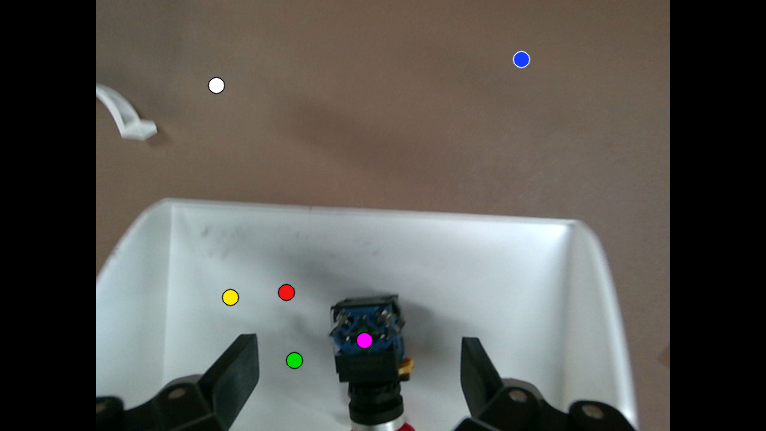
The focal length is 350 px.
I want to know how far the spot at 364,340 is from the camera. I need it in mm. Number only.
206
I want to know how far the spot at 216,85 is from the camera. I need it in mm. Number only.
381
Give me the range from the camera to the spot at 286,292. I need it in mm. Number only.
260
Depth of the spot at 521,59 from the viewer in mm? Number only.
328
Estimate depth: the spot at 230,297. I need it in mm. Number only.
265
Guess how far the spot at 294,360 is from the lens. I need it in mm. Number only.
259
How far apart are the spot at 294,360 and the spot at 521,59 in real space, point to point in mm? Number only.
332
